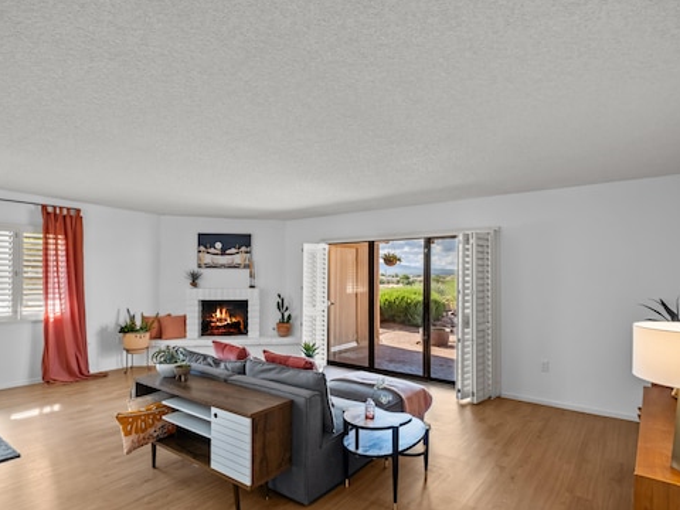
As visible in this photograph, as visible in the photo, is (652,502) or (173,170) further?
(173,170)

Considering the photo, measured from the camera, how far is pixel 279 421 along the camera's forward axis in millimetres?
2528

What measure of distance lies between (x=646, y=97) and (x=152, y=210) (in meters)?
6.03

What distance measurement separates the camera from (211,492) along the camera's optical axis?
2757 mm

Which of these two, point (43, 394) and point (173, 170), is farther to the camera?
point (43, 394)

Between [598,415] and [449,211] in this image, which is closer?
[598,415]

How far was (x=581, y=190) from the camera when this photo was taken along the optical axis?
4672mm

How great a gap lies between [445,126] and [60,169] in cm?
357

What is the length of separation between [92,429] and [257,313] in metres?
3.43

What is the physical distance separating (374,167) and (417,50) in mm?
1974

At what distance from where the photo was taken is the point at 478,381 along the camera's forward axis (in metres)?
4.80

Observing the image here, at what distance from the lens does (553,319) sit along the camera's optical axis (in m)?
4.79

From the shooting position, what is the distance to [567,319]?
185 inches

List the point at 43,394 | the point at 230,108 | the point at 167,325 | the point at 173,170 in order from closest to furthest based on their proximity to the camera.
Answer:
the point at 230,108 < the point at 173,170 < the point at 43,394 < the point at 167,325

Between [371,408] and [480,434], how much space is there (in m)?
1.59

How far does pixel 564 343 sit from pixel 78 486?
4.81 m

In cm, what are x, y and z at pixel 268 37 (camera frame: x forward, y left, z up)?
(181, 31, 93)

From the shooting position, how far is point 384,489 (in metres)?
2.85

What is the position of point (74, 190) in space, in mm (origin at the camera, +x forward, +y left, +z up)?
(4890, 3199, 770)

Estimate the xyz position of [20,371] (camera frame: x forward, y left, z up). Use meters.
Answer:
(5.08, 4.09, -1.50)

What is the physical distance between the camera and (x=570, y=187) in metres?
4.73

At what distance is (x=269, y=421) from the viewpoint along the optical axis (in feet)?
8.04

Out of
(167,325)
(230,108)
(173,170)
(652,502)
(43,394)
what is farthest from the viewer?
(167,325)
